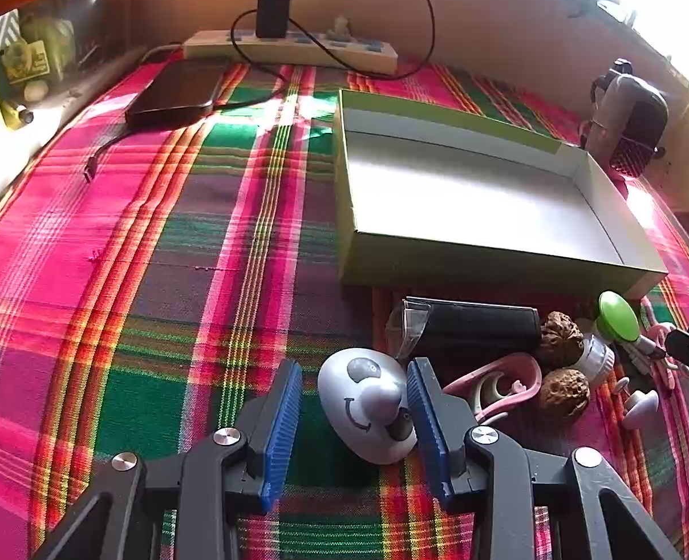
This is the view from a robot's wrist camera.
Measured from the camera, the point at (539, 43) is 404 millimetres away.
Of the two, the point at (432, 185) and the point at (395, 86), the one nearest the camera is the point at (432, 185).
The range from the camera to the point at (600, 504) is 49 millimetres.
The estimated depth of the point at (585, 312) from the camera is 183 millimetres.
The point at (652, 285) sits 187 millimetres from the camera.
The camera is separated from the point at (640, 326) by 186 millimetres.
